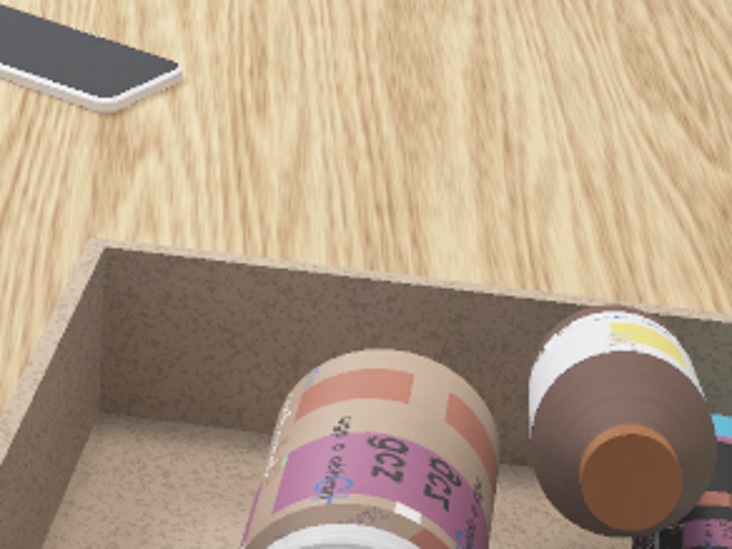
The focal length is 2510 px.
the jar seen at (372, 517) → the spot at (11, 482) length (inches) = 5.0
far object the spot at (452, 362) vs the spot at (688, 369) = spot at (452, 362)
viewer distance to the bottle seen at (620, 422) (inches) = 30.3
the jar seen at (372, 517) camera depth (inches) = 30.6
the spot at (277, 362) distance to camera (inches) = 37.7
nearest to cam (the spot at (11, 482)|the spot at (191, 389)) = spot at (11, 482)
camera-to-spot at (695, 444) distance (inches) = 30.8
